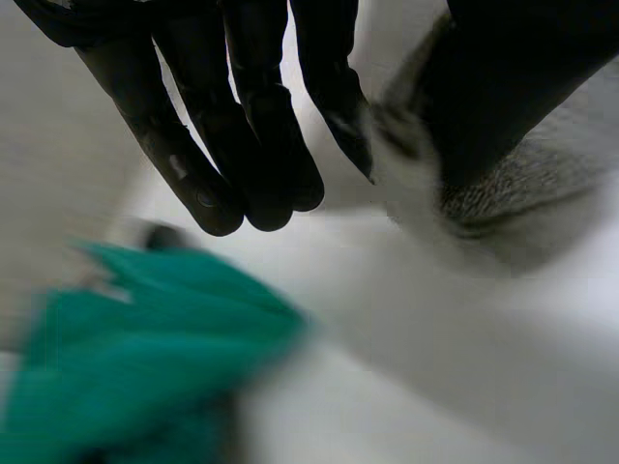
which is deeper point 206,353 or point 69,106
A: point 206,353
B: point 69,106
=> B
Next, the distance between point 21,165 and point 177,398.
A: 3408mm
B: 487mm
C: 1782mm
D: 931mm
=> B
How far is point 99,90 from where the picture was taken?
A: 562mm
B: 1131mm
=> A
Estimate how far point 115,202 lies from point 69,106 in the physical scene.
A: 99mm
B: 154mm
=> B
